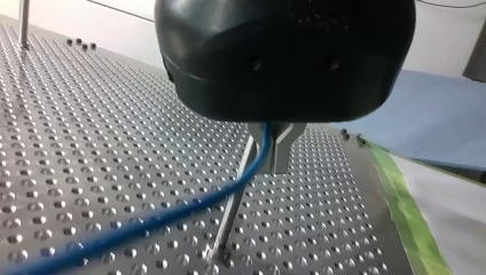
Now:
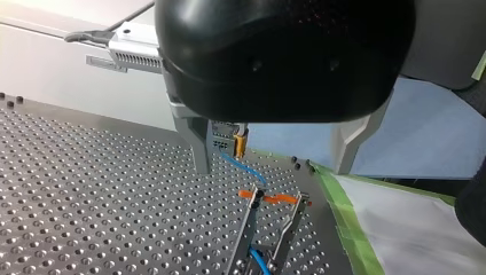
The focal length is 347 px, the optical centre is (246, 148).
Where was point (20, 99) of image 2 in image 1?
[93, 45]
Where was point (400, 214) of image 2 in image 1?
[457, 194]
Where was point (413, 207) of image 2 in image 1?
[473, 193]
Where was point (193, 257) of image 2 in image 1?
[222, 166]
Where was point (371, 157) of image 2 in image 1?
[431, 145]
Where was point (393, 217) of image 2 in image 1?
[448, 193]
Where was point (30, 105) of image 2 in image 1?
[101, 52]
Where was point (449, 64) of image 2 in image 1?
out of view
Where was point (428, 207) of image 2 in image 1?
out of view
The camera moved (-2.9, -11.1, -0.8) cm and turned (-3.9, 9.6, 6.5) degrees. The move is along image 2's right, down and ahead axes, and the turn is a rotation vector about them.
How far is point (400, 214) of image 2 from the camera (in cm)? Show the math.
Same point in image 1: (457, 194)
Lens distortion: small
With the camera's turn undone = (457, 194) rotated by (3.9, -9.6, -6.5) degrees = (386, 148)
Shift in y = 148 - 214 = -66 px
Pixels from centre = 148 - 148 = 0 px
Depth = (focal length * move down - pixels from centre * move ahead) / shift = (347 * (-11.1) - 0 * (-0.8)) / (-66) = (-3851.7 - 0) / (-66) = -3851.7 / (-66) = 58.4 cm
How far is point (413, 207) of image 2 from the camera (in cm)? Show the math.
Same point in image 1: (473, 193)
Lens distortion: small
With the camera's turn undone = (473, 193) rotated by (3.9, -9.6, -6.5) degrees = (399, 146)
Shift in y = 146 - 207 = -61 px
Pixels from centre = 146 - 148 = -2 px
Depth = (focal length * move down - pixels from centre * move ahead) / shift = (347 * (-11.1) - (-2) * (-0.8)) / (-61) = (-3851.7 - 1.6) / (-61) = -3853.3 / (-61) = 63.2 cm
